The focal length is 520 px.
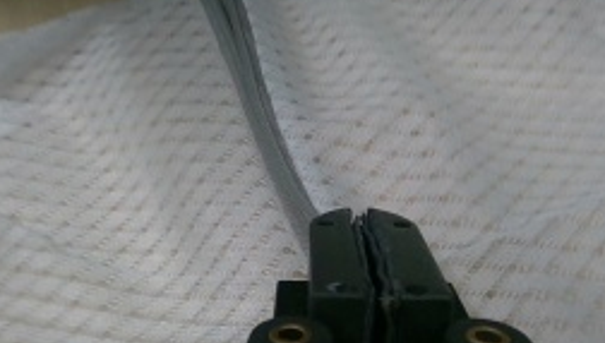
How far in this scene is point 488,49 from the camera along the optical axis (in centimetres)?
15.9

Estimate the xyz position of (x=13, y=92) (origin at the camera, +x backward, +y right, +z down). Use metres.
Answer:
(-0.170, -0.093, -0.025)

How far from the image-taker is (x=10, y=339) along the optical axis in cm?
12.1

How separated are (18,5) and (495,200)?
0.594 ft

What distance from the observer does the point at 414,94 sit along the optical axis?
5.80 inches

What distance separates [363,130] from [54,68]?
104mm

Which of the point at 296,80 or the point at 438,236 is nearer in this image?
the point at 438,236

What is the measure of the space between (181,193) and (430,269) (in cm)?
7.7

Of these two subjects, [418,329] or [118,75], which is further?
[118,75]

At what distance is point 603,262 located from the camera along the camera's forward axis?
11.4 centimetres

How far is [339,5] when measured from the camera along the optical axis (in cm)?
17.5

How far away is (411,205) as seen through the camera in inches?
5.04

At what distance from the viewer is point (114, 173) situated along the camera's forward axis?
0.145 metres

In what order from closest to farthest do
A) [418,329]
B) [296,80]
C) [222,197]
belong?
1. [418,329]
2. [222,197]
3. [296,80]

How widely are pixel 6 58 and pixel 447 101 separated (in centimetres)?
14.6

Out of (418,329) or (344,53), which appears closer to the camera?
(418,329)

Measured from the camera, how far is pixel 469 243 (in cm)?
12.2

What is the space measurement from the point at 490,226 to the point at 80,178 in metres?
0.110

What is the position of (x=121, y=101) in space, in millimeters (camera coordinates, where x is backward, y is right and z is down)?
(-158, -54, -21)

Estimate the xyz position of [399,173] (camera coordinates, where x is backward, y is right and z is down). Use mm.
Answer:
(-134, 25, 1)

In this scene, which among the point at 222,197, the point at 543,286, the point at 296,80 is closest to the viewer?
the point at 543,286

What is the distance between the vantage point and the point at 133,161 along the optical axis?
14.6 cm

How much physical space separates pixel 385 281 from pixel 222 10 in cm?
12.4
